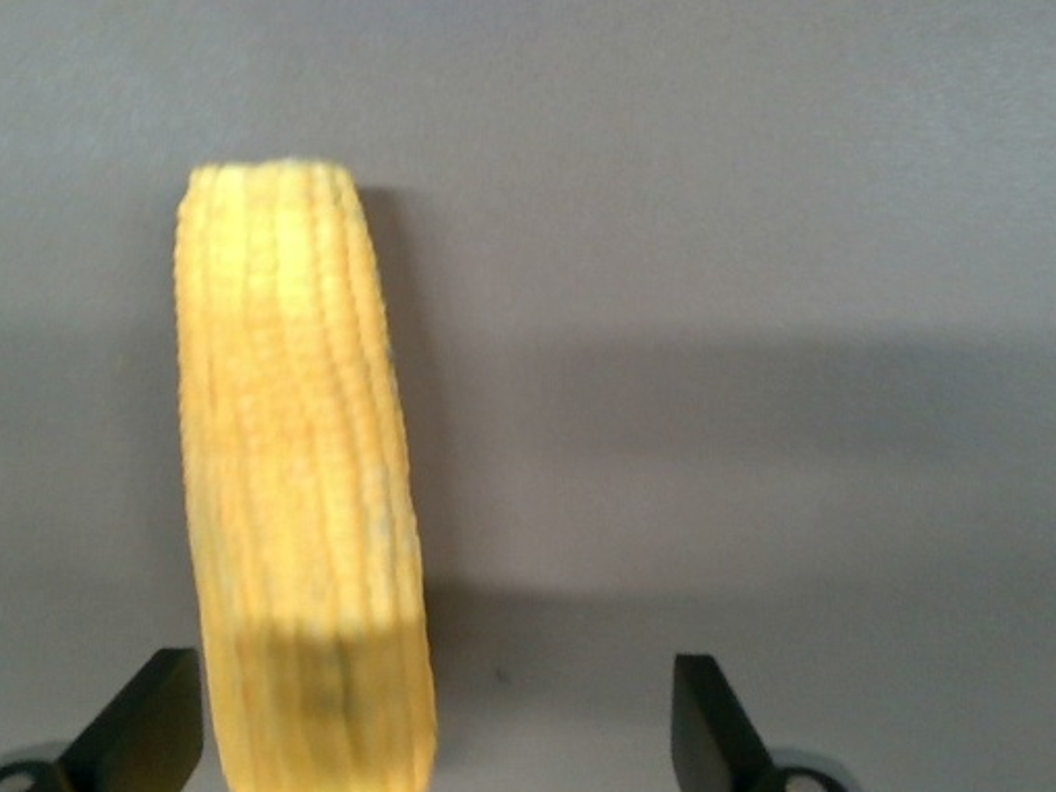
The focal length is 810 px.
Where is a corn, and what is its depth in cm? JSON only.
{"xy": [295, 459], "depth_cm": 15.9}
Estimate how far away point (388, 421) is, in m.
0.17
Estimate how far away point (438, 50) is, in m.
0.19
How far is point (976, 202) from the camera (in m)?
0.19
